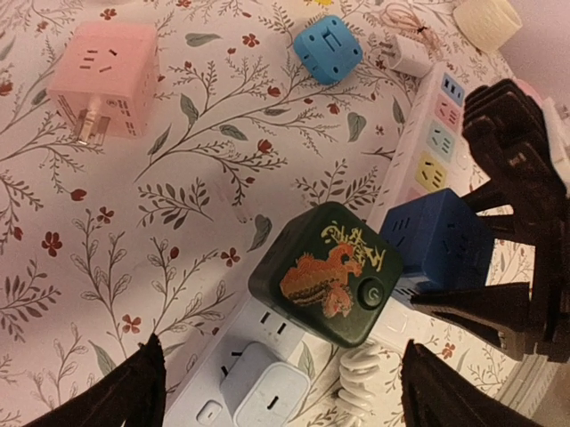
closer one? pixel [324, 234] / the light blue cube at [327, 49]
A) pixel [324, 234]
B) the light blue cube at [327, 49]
A
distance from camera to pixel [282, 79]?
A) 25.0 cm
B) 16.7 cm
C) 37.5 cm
A
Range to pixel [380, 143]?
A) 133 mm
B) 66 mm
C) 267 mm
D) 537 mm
C
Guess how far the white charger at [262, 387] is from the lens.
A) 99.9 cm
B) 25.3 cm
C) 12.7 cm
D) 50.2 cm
C
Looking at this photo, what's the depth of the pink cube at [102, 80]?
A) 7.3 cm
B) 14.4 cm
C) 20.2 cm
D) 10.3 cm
B
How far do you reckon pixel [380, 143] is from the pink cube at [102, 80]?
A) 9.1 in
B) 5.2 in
A
